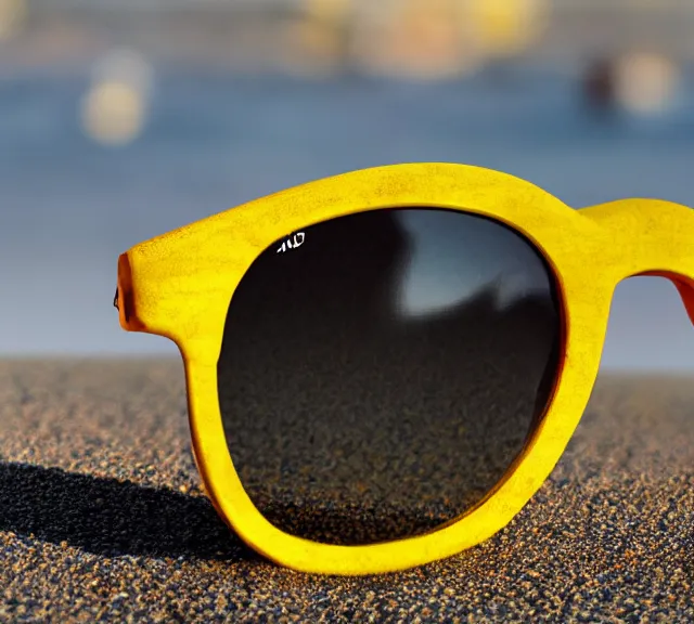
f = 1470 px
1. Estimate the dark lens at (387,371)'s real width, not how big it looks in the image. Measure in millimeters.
51 mm
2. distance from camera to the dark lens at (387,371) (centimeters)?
19.7 cm
